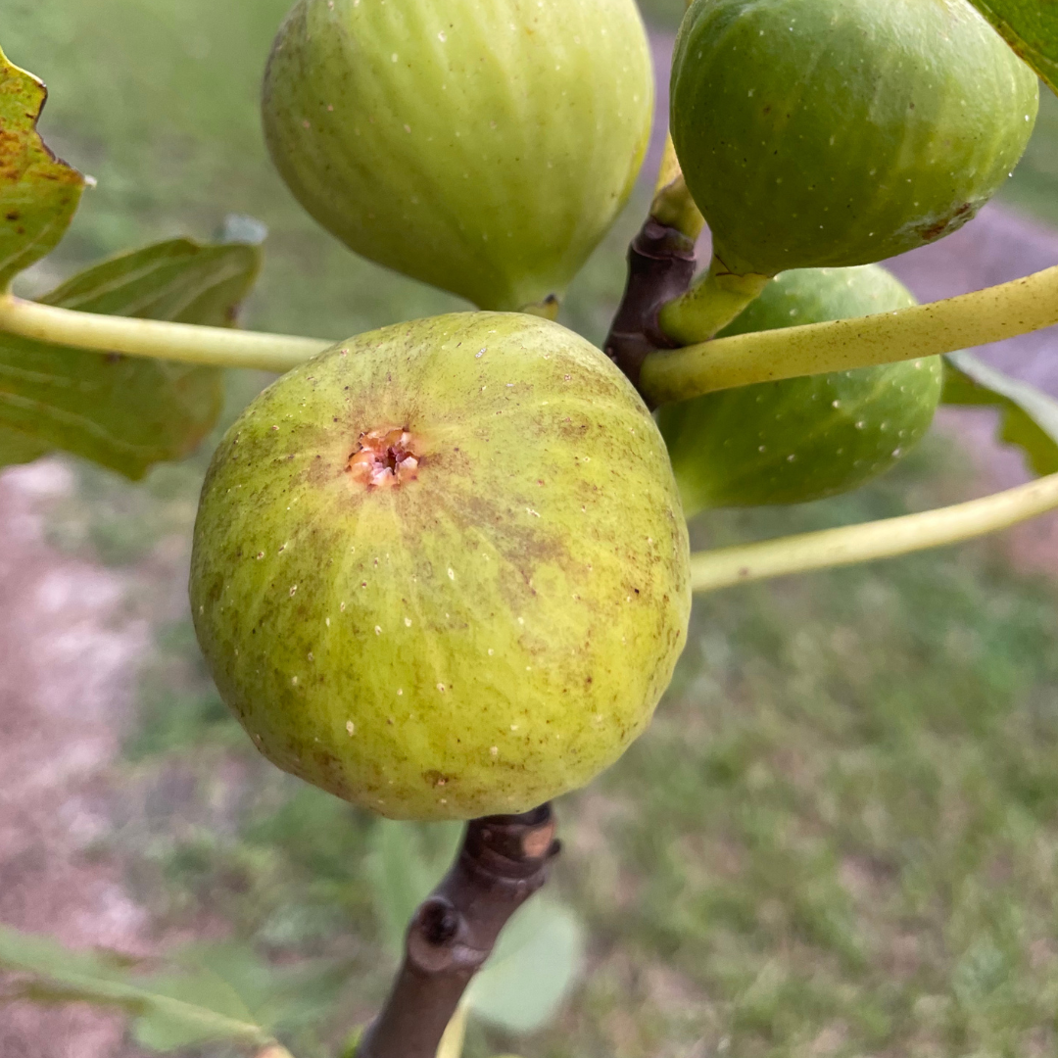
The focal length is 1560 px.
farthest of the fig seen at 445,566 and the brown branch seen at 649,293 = brown branch
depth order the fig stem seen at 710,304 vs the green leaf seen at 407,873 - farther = green leaf
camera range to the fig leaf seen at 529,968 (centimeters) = 27.7
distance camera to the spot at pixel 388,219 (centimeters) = 17.9
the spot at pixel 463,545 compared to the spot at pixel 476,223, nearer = spot at pixel 463,545
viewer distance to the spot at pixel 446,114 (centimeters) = 16.9
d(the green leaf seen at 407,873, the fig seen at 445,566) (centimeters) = 12.6
